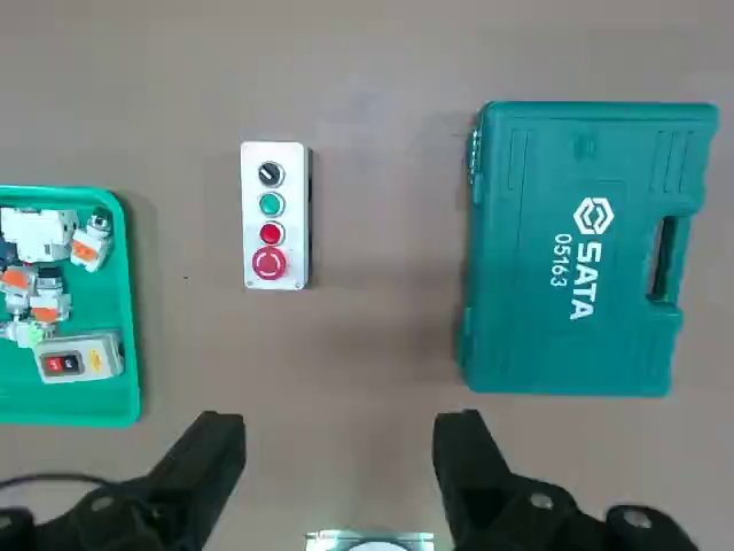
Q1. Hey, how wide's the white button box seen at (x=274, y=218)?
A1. ~7.7 centimeters

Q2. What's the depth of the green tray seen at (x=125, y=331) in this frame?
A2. ~59.3 centimeters

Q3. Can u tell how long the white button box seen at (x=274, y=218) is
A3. ~16.7 centimeters

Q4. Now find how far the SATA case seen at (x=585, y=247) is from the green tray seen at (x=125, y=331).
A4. ~59.1 centimeters

